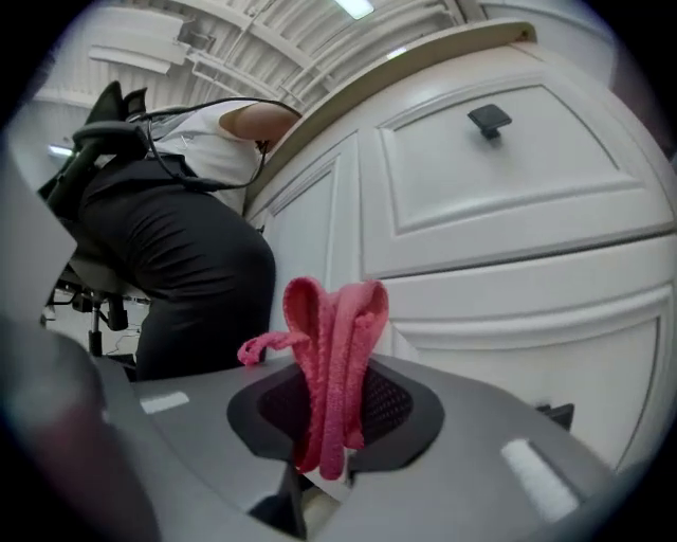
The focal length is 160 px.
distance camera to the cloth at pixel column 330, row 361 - 3.0 inches.
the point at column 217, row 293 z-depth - 6.5 inches.
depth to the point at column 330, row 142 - 9.3 inches.
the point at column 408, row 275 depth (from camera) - 4.5 inches.
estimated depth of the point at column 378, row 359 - 3.2 inches.
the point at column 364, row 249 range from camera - 5.7 inches.
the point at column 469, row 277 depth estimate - 3.4 inches.
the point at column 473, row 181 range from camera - 3.6 inches.
